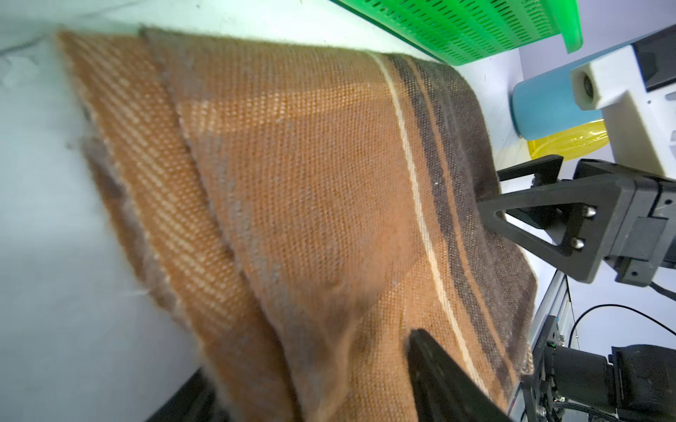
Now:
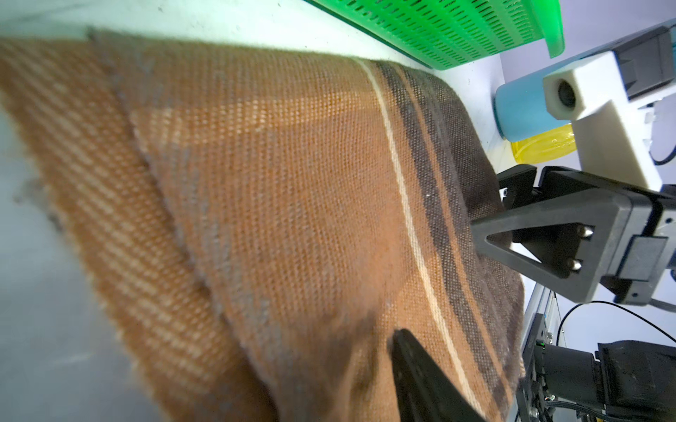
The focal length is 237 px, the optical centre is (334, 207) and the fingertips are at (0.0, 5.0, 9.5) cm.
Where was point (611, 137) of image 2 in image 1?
[631, 126]
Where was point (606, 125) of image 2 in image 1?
[626, 114]
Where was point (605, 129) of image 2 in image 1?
[626, 118]
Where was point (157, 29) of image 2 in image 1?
[195, 25]
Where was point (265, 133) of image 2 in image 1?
[284, 123]
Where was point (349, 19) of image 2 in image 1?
[366, 15]
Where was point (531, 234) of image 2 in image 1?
[549, 220]
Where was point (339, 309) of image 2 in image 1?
[340, 279]
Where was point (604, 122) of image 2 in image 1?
[624, 112]
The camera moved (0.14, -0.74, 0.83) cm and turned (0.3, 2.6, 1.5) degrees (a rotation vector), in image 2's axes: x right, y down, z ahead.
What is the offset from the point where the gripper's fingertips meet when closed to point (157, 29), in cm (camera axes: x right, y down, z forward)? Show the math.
Match in image 1: (195, 25)
Lens distortion: small
Without the rotation = (195, 25) rotated by (-0.3, -2.6, -1.5) degrees = (176, 26)
Disparity in x = 176 − 157 = 19 px
Pixels from centre = 176 − 334 = -158 px
Depth = (focal length × move right − pixels from centre × move ahead) / disparity = (237 × 0.14 − (-158) × 0.83) / 19 = (33.18 − (-131.14)) / 19 = 164.32 / 19 = 8.6 cm
Right of the camera ≈ -6.5 cm
Down from the camera ≈ -6.1 cm
Offset = (right, down, depth) − fingertips = (-6.5, -6.1, 8.6) − (0.0, 5.0, 9.5) = (-6.5, -11.1, -0.9) cm
Would closing now pinch that exact spot? no
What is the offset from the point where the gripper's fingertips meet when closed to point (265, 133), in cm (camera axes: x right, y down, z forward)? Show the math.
Match in image 1: (284, 123)
Lens distortion: small
Without the rotation = (284, 123) rotated by (-0.3, -2.6, -1.5) degrees = (271, 125)
Disparity in y = 125 − 133 = -8 px, too small to triangulate
Estimated depth ≈ 8.4 cm
Right of the camera = (x − centre x) × depth / focal length = (265 − 334) × 8.4 / 237 = -2.4 cm
Down from the camera = (y − centre y) × depth / focal length = (133 − 207) × 8.4 / 237 = -2.6 cm
Offset = (right, down, depth) − fingertips = (-2.4, -2.6, 8.4) − (0.0, 5.0, 9.5) = (-2.4, -7.6, -1.1) cm
Would closing now pinch that exact spot? no
